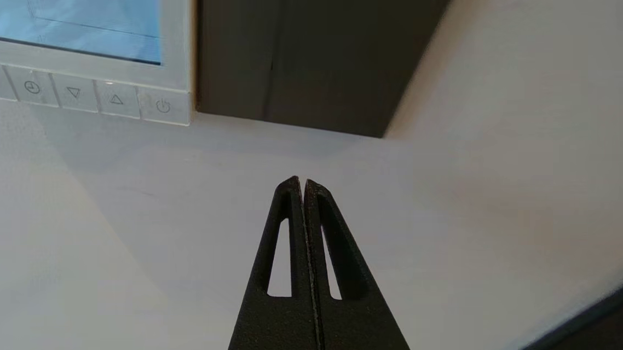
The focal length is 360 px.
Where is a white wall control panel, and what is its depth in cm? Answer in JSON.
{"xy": [76, 54], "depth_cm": 12.7}
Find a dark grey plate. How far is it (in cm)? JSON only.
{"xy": [305, 60], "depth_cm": 13.3}
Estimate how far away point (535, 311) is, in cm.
30.4
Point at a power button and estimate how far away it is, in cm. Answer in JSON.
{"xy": [163, 106], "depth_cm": 14.1}
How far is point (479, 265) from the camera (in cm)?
25.3
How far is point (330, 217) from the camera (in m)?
0.113
